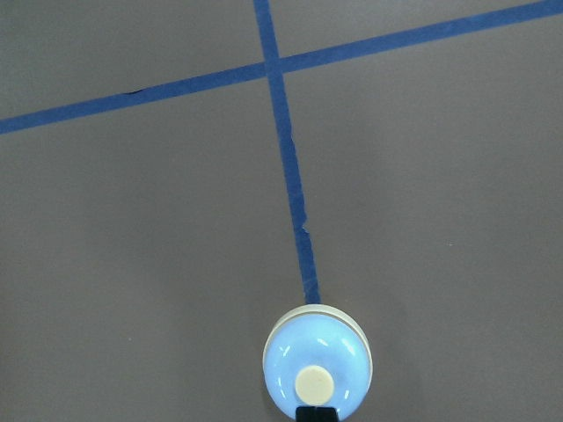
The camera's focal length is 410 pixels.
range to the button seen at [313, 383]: 19.7 centimetres
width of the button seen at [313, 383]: 1.8 centimetres
